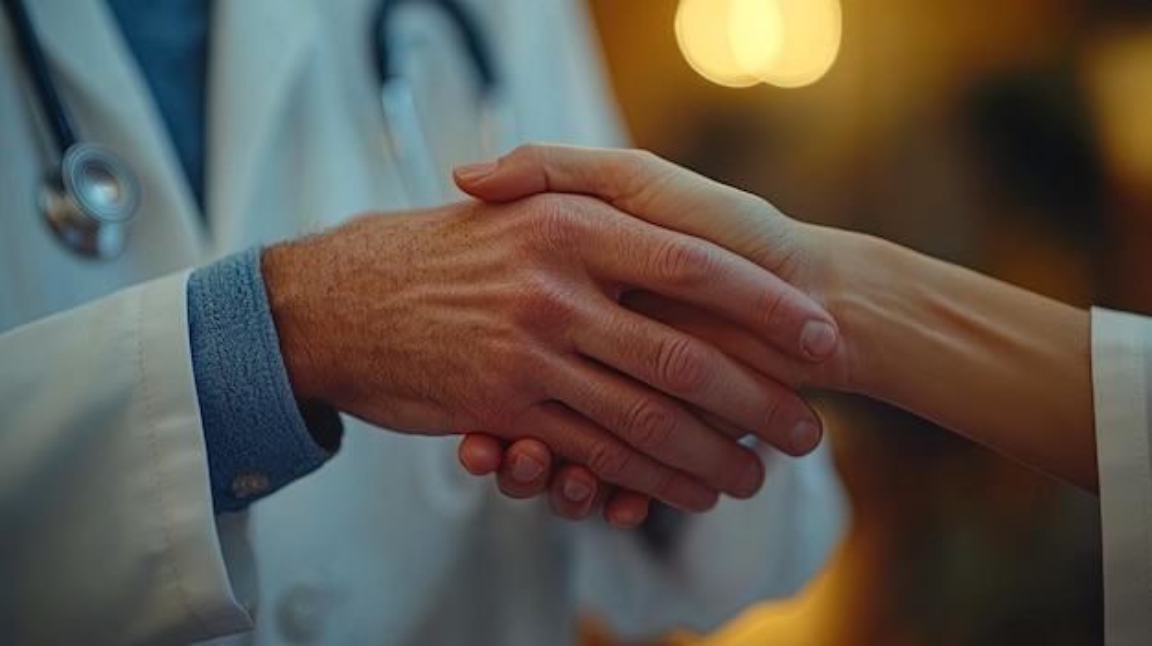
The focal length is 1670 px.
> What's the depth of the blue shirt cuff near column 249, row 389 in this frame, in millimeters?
589
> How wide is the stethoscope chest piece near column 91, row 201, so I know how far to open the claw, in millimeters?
44
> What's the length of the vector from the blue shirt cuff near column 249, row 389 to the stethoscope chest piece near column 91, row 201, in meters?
0.111
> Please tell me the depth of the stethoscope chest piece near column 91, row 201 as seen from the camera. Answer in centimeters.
63.9
